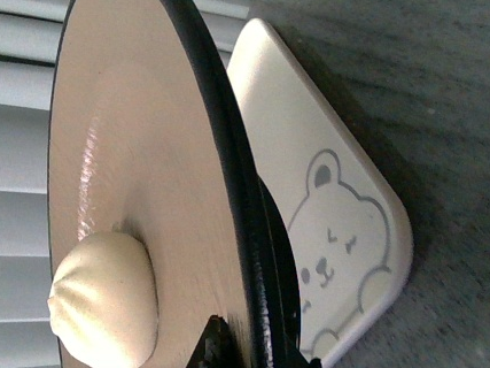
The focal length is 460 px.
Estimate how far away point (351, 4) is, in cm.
25.2
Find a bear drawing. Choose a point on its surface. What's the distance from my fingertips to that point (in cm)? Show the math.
Where the fingertips would meet: at (226, 329), depth ≈ 10.0 cm
Bear drawing: at (336, 227), depth ≈ 24.8 cm
Ahead = object depth − fingertip depth = 24.8 − 10.0 = 14.8 cm
Right of the fingertips ≈ 7.1 cm
Down from the fingertips ≈ -2.2 cm
Distance = √(ahead² + right² + down²) = √(14.8² + 7.1² + (-2.2)²) = 16.6 cm
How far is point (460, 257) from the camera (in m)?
0.177
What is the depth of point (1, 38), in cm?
38.4
